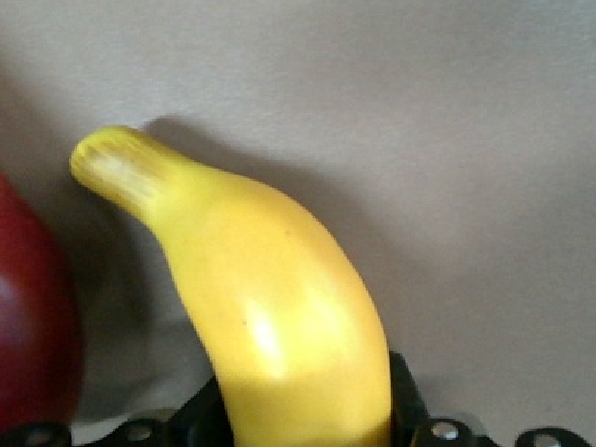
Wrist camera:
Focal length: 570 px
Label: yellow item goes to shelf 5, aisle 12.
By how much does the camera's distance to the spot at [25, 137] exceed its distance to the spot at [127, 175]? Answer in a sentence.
The depth of the spot at [25, 137] exceeds that of the spot at [127, 175] by 2.8 cm.
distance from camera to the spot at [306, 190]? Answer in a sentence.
Seen from the camera, the spot at [306, 190] lies at a depth of 14.9 cm.
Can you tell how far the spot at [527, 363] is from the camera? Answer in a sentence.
The picture puts the spot at [527, 363] at a depth of 15.1 cm.
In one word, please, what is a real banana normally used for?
Eating
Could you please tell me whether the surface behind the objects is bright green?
No, the surface is a greyish colour.
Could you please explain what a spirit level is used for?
A spirit level is used to check whether a surface is level or upright.
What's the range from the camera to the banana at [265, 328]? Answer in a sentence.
The banana at [265, 328] has a depth from the camera of 11.6 cm.
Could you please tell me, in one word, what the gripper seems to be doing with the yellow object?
Grasping
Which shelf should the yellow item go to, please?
Shelf 5
